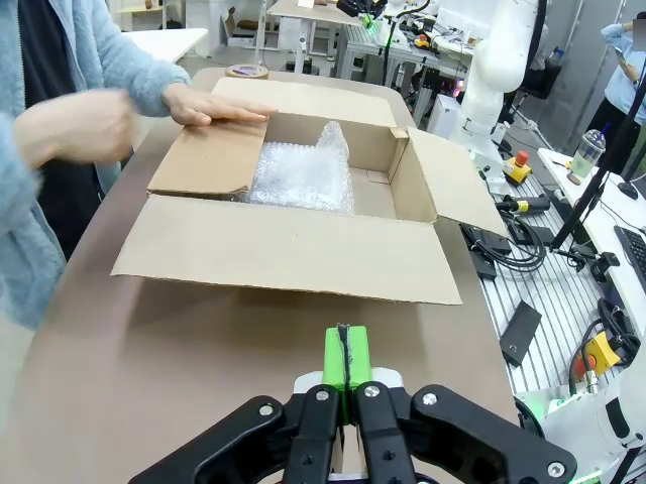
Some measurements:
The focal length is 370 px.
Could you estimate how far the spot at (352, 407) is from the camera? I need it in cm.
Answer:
11.1
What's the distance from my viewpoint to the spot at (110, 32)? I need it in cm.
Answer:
48.1
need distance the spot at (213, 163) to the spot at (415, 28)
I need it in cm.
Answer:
280.2
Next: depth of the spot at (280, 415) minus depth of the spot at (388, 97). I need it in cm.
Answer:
-87.7
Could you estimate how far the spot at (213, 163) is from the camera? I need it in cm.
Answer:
45.0
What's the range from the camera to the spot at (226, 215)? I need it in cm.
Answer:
37.8
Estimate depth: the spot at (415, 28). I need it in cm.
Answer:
252.3
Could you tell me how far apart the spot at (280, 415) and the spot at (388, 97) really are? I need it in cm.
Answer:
101.7
